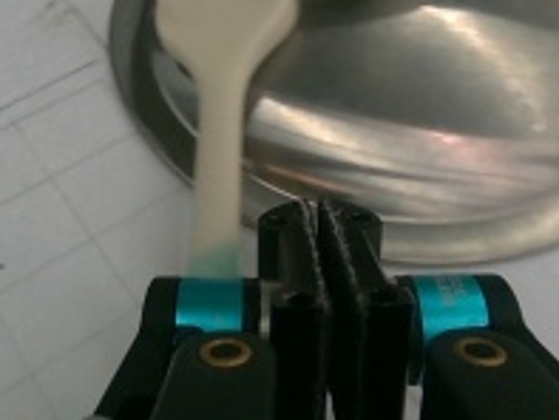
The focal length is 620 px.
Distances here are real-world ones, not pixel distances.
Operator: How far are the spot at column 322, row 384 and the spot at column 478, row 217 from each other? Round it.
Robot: 0.07 m.
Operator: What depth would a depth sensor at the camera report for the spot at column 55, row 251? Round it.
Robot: 0.13 m.
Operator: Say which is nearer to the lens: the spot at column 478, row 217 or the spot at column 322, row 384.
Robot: The spot at column 322, row 384.
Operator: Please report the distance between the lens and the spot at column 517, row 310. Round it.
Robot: 0.07 m.
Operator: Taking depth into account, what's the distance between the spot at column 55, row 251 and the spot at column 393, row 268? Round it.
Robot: 0.07 m.
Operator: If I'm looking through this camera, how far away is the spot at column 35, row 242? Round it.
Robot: 0.13 m.
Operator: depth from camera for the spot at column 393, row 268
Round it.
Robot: 0.13 m.
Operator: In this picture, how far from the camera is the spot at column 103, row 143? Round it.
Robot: 0.14 m.
